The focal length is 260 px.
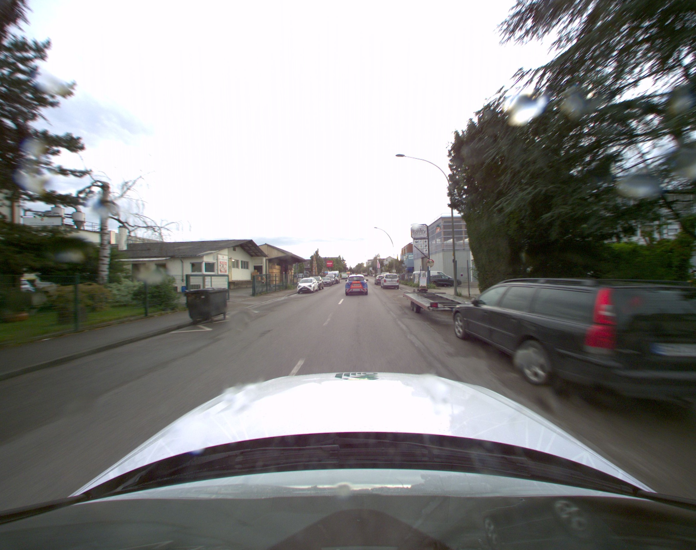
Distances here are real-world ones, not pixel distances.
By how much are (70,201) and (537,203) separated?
17.6 metres

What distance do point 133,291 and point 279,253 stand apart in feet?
113

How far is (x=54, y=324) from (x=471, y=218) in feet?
54.5

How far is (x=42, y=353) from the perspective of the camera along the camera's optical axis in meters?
5.60

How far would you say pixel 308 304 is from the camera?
14284mm

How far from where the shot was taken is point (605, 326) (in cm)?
278

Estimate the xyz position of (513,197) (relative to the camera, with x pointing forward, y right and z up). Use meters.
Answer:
(6.95, 4.28, 2.00)

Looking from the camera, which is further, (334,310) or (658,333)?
(334,310)

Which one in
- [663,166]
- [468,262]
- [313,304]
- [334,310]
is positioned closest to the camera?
[663,166]

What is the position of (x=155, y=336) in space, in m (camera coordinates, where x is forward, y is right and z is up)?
(7.69, -5.83, -1.85)

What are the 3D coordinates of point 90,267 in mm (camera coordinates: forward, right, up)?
(12464, -12570, 288)

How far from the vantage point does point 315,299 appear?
17323mm

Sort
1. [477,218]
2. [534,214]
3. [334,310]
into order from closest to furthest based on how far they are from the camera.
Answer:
[534,214] → [334,310] → [477,218]

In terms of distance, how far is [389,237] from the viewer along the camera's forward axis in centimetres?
4720

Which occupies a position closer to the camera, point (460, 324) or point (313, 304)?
point (460, 324)

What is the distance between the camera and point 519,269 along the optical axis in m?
10.5

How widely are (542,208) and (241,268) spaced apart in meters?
38.5

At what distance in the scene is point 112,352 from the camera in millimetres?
6083

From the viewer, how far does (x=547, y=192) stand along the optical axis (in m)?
6.51

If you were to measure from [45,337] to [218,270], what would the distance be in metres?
22.8

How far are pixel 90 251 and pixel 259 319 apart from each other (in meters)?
9.87

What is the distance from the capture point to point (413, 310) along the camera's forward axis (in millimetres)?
10645

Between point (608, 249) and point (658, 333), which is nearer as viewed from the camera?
point (658, 333)
